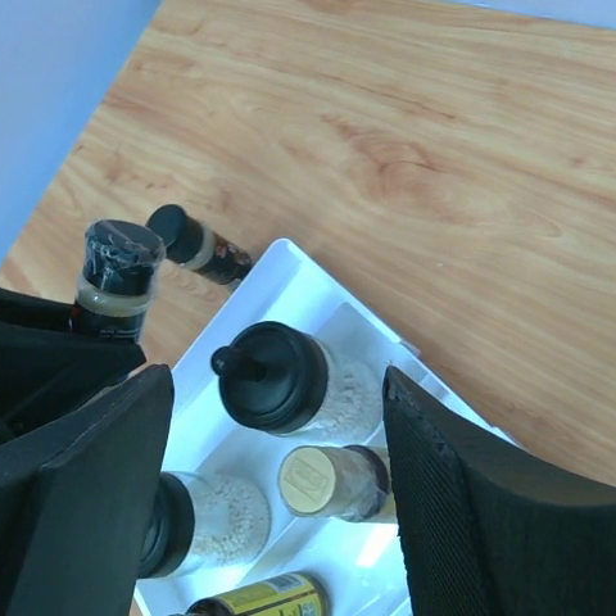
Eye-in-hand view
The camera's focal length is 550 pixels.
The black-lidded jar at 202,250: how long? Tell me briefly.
It measures roughly 91 millimetres.
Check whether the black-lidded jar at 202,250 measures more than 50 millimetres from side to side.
Nope
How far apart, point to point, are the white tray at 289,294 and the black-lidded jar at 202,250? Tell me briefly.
I get 84 millimetres.
